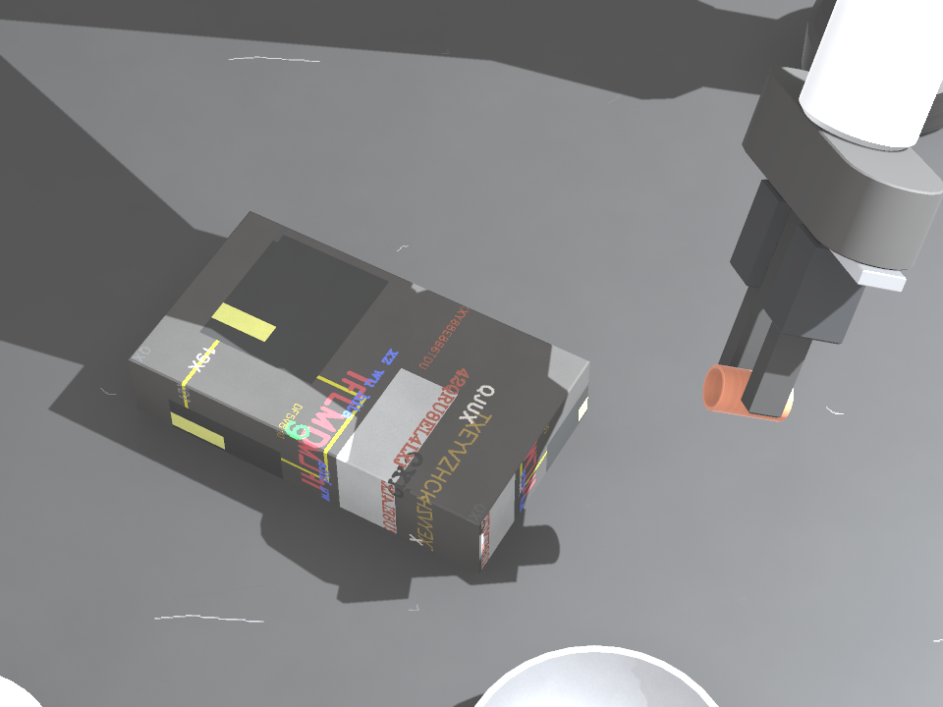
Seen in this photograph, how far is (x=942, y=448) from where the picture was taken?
3.490ft

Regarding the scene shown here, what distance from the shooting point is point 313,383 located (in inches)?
40.84

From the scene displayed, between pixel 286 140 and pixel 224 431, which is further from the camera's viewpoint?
pixel 286 140

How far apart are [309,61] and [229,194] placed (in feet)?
0.314

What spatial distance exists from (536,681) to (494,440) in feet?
0.360

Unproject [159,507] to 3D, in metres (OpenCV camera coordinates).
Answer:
(-0.136, 0.067, 1.045)

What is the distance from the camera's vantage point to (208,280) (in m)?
1.072

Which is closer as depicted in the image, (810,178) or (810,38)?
(810,178)

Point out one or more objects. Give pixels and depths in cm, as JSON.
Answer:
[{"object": "box", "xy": [362, 389], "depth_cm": 103.6}]

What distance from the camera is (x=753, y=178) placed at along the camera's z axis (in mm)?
1160

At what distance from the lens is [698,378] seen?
108.7 centimetres

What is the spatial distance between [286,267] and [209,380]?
7.0cm

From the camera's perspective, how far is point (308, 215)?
1146 mm

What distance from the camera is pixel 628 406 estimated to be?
1.078 m

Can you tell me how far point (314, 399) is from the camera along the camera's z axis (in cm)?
103.2

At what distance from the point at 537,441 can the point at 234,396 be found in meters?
0.132

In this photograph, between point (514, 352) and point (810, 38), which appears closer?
point (514, 352)

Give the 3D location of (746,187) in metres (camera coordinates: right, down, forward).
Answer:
(0.132, -0.080, 1.157)
